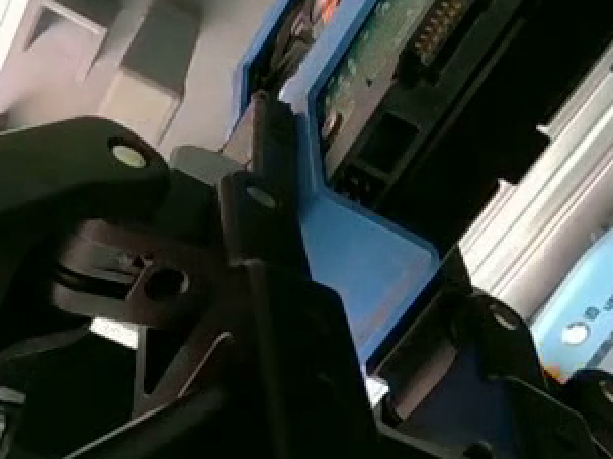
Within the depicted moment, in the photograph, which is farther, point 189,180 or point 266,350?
point 189,180

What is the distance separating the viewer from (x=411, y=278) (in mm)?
137

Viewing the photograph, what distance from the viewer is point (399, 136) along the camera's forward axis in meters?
0.134

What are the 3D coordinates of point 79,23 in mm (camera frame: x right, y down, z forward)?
(-116, -106, 409)

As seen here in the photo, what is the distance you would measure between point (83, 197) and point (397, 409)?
0.062 m

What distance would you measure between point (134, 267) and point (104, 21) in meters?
0.341

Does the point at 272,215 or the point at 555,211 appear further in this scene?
the point at 555,211

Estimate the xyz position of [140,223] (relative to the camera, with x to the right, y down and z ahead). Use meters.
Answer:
(-0.022, -0.001, 0.106)

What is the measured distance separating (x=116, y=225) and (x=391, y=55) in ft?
0.188

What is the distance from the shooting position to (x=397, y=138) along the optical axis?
13.4 cm

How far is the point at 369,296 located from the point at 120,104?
21.8 centimetres

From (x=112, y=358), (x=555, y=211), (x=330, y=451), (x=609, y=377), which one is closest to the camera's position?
(x=330, y=451)

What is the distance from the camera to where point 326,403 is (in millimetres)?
81

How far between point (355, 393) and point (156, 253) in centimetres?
3.6

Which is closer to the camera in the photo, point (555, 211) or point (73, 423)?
point (555, 211)

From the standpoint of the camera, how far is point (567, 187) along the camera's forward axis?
0.517 metres

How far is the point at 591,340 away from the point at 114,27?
358mm

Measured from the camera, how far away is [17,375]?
1.407 m

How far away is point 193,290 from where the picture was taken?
10.9 cm

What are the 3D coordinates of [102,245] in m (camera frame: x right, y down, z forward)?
(-0.026, 0.002, 0.103)

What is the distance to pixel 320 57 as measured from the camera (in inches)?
6.38

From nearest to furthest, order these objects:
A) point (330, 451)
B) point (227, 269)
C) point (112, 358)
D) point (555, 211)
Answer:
point (330, 451)
point (227, 269)
point (555, 211)
point (112, 358)

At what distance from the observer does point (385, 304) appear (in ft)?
0.456
